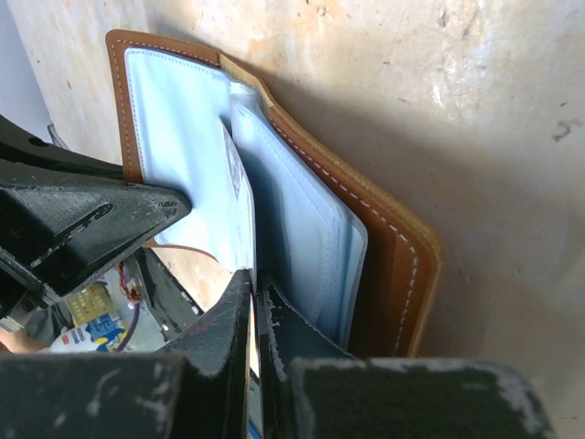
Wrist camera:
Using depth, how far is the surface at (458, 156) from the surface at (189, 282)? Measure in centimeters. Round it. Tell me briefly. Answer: My estimate is 23 cm.
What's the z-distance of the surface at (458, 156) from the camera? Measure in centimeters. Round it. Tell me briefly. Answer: I'd estimate 8 cm.
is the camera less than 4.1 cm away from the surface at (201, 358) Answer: No
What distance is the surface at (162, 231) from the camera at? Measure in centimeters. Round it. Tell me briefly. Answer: The depth is 19 cm.
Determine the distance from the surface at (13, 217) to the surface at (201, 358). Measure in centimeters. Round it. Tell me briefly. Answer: They're about 15 cm apart.
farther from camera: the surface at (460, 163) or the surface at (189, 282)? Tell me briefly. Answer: It would be the surface at (189, 282).
